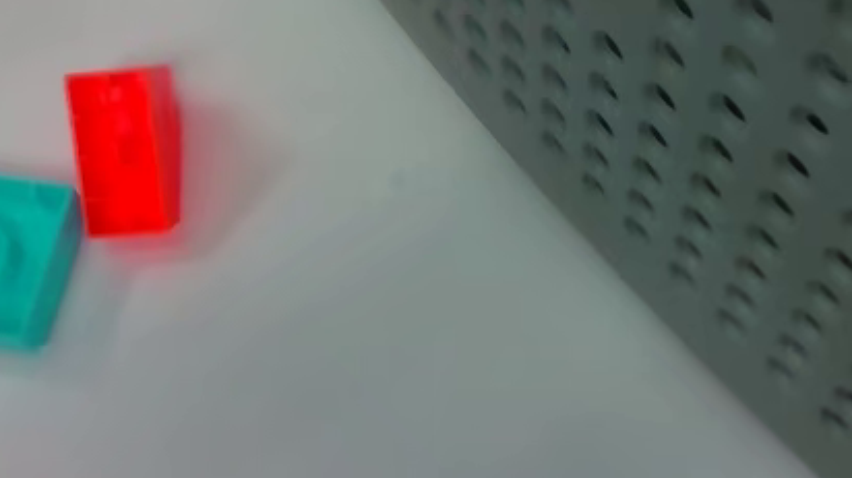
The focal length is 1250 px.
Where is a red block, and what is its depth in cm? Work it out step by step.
Location: (125, 110)
Edge pixels: (119, 71), (135, 231)
Span in pixels = √((135 - 119)² + (231 - 71)²) = 161 px
Real span ≈ 3.0 cm
Depth = focal length · real span / span in pixels = 1250 · 3.0 / 161 = 23.3 cm
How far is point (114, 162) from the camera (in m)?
0.23
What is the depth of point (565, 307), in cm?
23.3
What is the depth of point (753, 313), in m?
0.18
